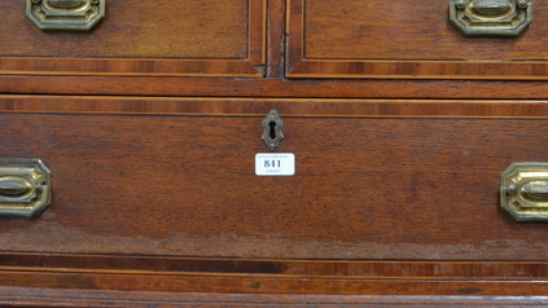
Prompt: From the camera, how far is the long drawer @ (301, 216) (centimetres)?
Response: 108.7 centimetres

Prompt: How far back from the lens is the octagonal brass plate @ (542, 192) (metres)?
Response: 1.067 metres

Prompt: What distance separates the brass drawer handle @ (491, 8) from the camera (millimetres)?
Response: 1071 millimetres

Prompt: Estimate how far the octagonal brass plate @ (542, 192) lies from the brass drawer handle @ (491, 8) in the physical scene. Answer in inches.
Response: 8.5 inches

